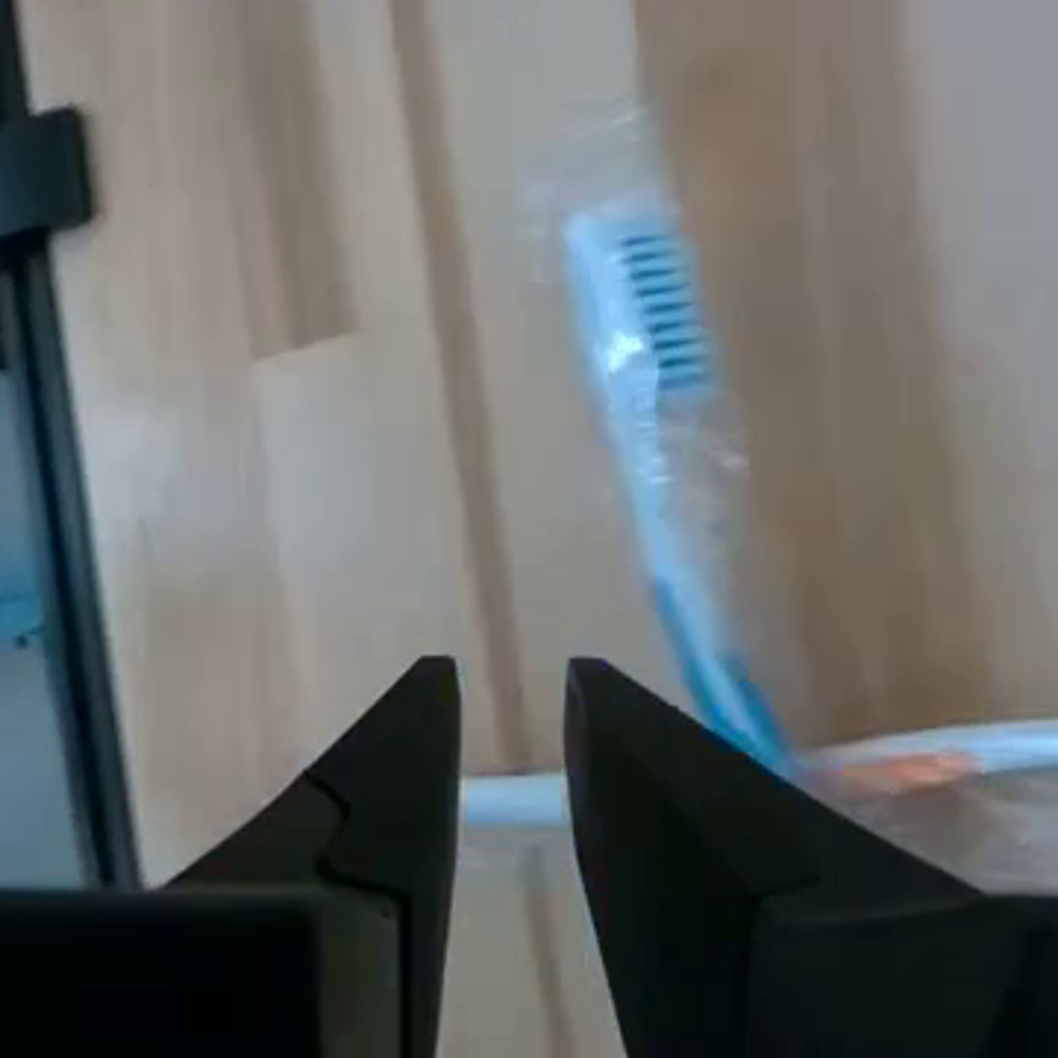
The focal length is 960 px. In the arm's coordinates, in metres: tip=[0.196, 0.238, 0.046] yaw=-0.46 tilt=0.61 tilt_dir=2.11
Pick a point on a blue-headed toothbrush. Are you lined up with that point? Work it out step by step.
Blue-headed toothbrush: at (659, 468)
Spot straight below the gripper: (655, 634)
Gap right in the picture ≈ 0.000 m
Gap up in the picture ≈ 0.028 m
Picture right, in the arm's axes = (cos(yaw), sin(yaw)) = (cos(-0.46), sin(-0.46)) = (0.896, -0.444)
Picture up, in the arm's axes = (-sin(yaw), cos(yaw)) = (0.444, 0.896)
Move = gap right × picture right + gap up × picture up = 0.000 × (0.896, -0.444) + 0.028 × (0.444, 0.896) = (0.012, 0.025) m
Target = tip + move = (0.196, 0.238) + (0.012, 0.025) = (0.208, 0.263) m
Distance to move = √(0.012² + 0.025²) = 0.028 m
Lined up (within 0.02 m)? 0.028 ≥ 0.02, so no
